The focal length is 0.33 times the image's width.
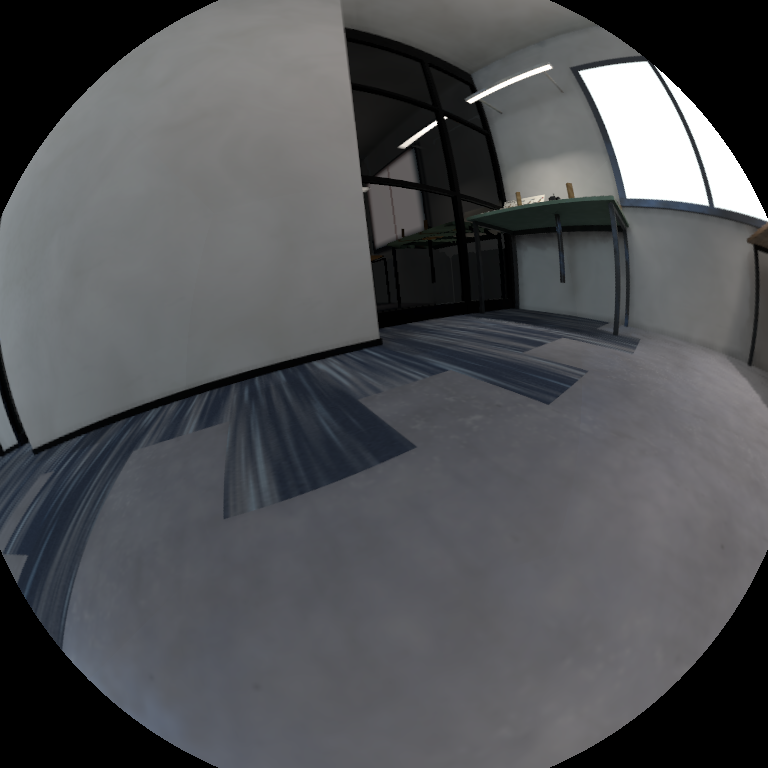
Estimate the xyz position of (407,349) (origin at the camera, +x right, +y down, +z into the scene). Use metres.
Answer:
(0.088, -0.130, 0.940)

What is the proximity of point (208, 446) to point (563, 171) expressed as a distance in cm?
264.2

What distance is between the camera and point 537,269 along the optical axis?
1749 mm

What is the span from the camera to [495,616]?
5.05 inches

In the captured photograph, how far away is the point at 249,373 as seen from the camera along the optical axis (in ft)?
2.68

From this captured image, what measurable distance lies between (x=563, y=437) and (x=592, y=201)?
138.8 centimetres

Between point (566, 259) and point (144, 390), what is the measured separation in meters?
2.69

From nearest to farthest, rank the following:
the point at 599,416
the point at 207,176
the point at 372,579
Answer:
1. the point at 372,579
2. the point at 599,416
3. the point at 207,176

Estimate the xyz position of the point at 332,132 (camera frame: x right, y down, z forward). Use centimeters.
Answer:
(-21.4, -104.4, 65.7)

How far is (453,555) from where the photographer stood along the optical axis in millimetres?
197

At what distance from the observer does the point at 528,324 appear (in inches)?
49.95

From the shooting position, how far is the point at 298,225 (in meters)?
0.75

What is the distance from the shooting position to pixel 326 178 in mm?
732

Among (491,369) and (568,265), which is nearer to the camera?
(491,369)

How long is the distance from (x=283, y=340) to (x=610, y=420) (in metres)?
0.97

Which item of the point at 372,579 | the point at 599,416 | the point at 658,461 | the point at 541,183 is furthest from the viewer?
the point at 541,183

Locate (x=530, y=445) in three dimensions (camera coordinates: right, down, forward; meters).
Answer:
(0.224, 0.094, 0.333)

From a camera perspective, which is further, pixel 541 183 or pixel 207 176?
pixel 541 183

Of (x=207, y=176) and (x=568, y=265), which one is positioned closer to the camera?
(x=207, y=176)

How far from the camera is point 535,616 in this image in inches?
4.55

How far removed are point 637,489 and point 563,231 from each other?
2.06 metres

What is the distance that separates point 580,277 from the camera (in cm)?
142.6

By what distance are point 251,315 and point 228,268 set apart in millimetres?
192
